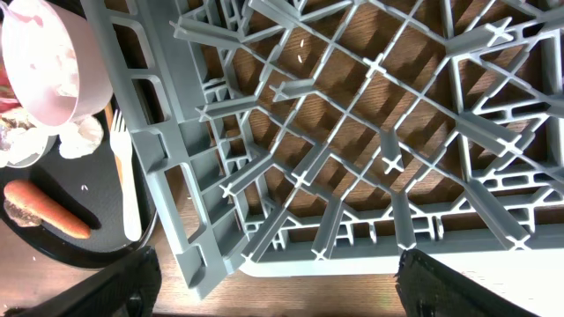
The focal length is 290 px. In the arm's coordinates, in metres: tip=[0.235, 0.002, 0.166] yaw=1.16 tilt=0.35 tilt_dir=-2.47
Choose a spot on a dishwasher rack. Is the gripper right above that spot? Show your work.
Dishwasher rack: at (370, 123)
Where the gripper would land: (340, 147)
Offset right in the picture ≈ 0.025 m
Offset up in the picture ≈ 0.024 m
Picture right, in the arm's axes = (cos(yaw), sin(yaw)) = (cos(1.16), sin(1.16)) = (0.399, 0.917)
Picture up, in the arm's axes = (-sin(yaw), cos(yaw)) = (-0.917, 0.399)
Move = offset right × picture right + offset up × picture up = 0.025 × (0.399, 0.917) + 0.024 × (-0.917, 0.399) = (-0.012, 0.033) m
Goal = tip + move = (0.235, 0.002) + (-0.012, 0.033) = (0.223, 0.035) m
Length of the move = √((-0.012)² + 0.033²) = 0.035 m
Lined up (within 0.02 m)? 0.035 ≥ 0.02, so no
